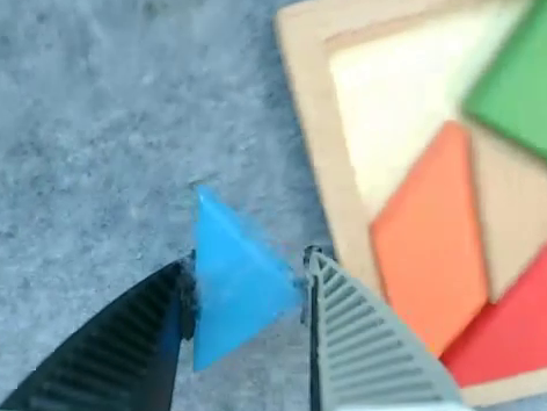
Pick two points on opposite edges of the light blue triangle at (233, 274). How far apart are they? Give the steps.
Real size ≈ 2.4 cm
Edges: (193, 276), (293, 273)
Apparent size = sqrt((293 - 193)^2 + (276 - 273)^2) = 100 px
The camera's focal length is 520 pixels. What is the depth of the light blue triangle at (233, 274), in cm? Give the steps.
Depth = focal length * real size / apparent size = 520 * 2.4 / 100 = 12.5 cm
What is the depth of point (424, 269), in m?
0.13
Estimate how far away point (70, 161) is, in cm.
13.7
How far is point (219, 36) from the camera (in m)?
0.12
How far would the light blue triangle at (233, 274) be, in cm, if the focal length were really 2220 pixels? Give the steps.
Depth = focal length * real size / apparent size = 2220 * 2.4 / 100 = 53.3 cm
